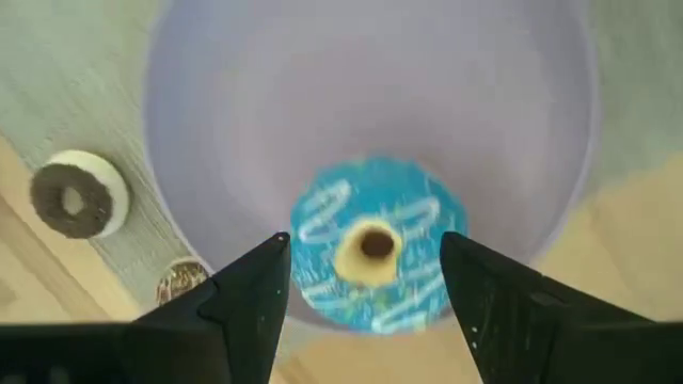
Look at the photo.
I need to know if the blue donut near (370,259) is closer than 70 millimetres to the camera. Reply YES or NO. Answer: NO
distance from camera to the lilac plate near (267,95)? (in mm) Answer: 174
The point at (61,62) is how far from the camera? (in mm) Answer: 187
how far away is the point at (133,129) from the camera in this shot
(in mm) Answer: 192
In this photo, does the point at (397,272) lie less than 71 millimetres from the point the shot was taken from? Reply YES or NO. Answer: NO
Find the real distance, not the image one, between the point at (102,137) and the point at (133,129). (in mm) Answer: 20
Give the 3D distance separating the blue donut near (370,259) and the lilac plate near (267,95). (in mm) Answer: 95
